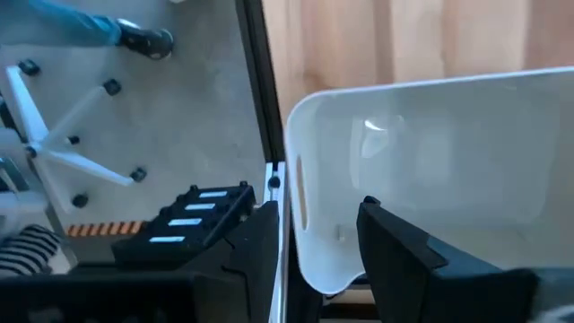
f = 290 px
Depth comparison of point (386,219) and point (311,17): the farther is point (311,17).
In this image, the depth of point (424,223) is roughly two hundred sixty-four millimetres.
Of point (453,39) and point (103,70), the one sitting further away is point (103,70).
